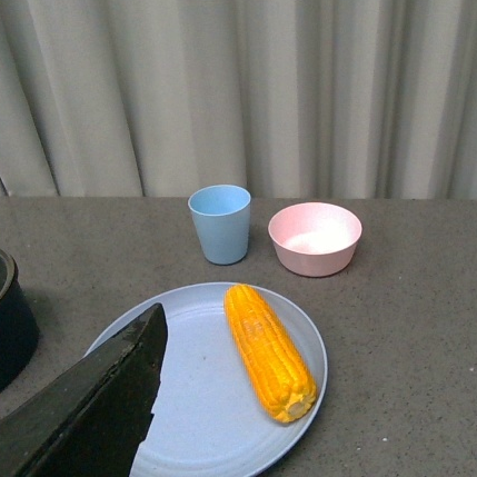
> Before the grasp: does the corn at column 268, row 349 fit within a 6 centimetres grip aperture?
yes
